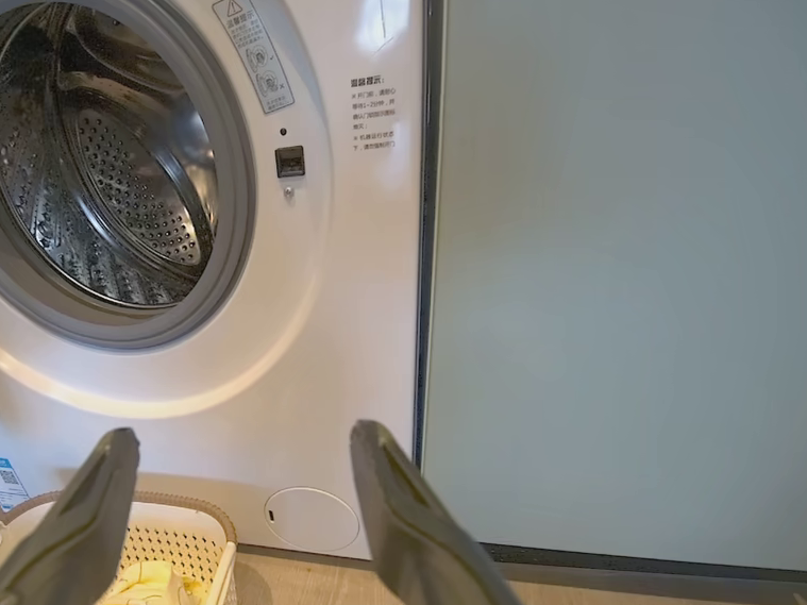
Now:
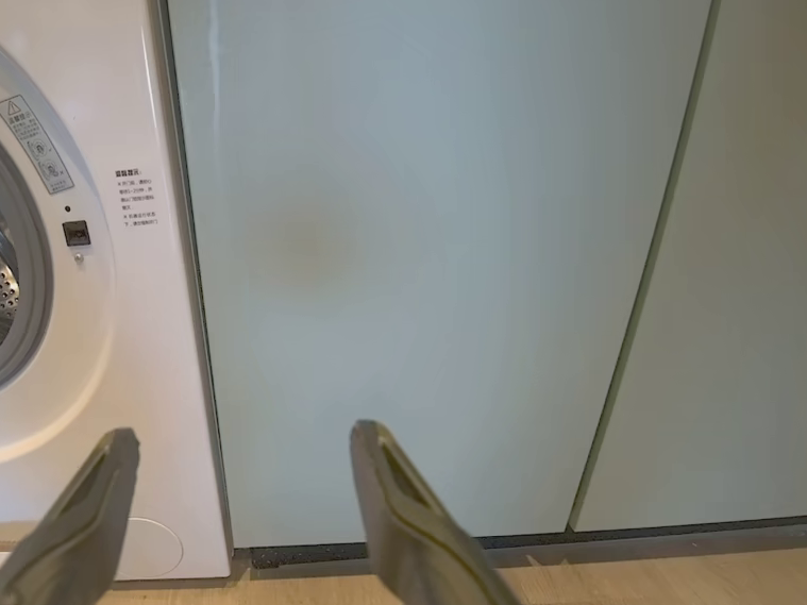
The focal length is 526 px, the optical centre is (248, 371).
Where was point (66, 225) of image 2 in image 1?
[279, 152]
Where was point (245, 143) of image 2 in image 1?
[527, 35]
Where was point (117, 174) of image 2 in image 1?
[353, 84]
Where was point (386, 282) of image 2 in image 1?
[696, 229]
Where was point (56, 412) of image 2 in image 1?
[242, 366]
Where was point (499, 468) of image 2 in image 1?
[796, 486]
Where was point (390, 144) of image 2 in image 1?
[741, 33]
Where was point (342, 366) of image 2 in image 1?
[607, 338]
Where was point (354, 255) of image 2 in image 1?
[656, 191]
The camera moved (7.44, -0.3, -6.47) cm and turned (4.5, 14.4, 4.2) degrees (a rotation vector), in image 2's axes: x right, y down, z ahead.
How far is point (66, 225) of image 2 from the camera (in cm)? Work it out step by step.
In image 1: (279, 152)
Lens distortion: small
With the camera's turn undone = (279, 152) rotated by (-4.5, -14.4, -4.2) degrees = (132, 198)
Disparity in x = 132 - 66 = 66 px
Pixels from centre = 132 - 248 = -116 px
Depth = (focal length · move right - pixels from centre · move ahead) / disparity = (526 · 7.44 - (-116) · (-6.47)) / 66 = (3913.44 - 750.52) / 66 = 3162.92 / 66 = 47.9 cm
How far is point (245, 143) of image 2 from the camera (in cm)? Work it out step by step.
In image 1: (527, 35)
Lens distortion: too large to triangulate
Estimated depth ≈ 42.8 cm
